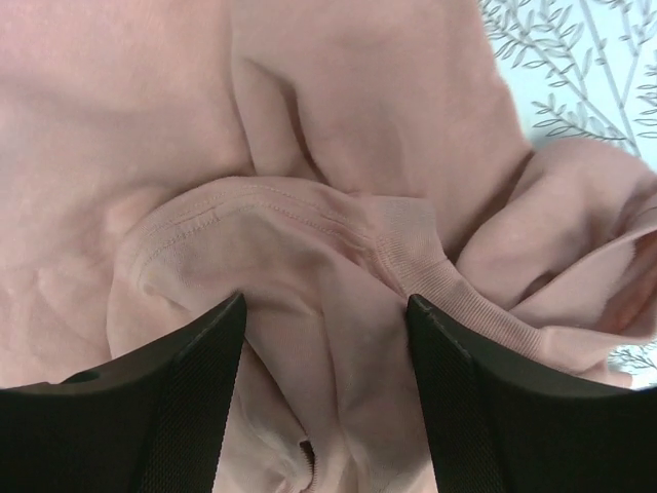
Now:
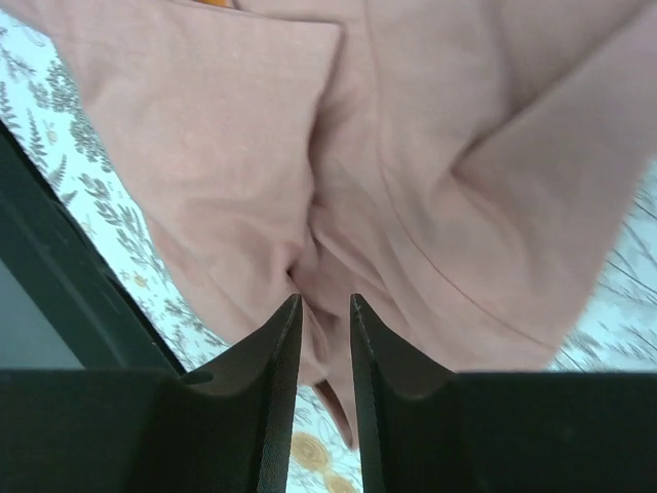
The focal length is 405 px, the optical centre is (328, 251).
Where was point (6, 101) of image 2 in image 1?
out of view
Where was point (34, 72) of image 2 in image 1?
out of view
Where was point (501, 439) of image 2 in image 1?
on the gripper
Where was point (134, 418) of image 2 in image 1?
on the gripper
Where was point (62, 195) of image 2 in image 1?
out of view
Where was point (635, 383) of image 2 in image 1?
on the gripper
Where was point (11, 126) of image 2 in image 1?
out of view
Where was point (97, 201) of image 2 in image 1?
out of view
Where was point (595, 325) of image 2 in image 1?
out of view
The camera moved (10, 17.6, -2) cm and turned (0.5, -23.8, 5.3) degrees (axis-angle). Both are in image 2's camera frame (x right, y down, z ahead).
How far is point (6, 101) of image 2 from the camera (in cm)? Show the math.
In image 1: out of view, so can't triangulate
Estimated depth: about 31.0 cm
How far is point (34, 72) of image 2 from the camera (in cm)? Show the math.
In image 1: out of view, so can't triangulate
Estimated depth: about 28.8 cm
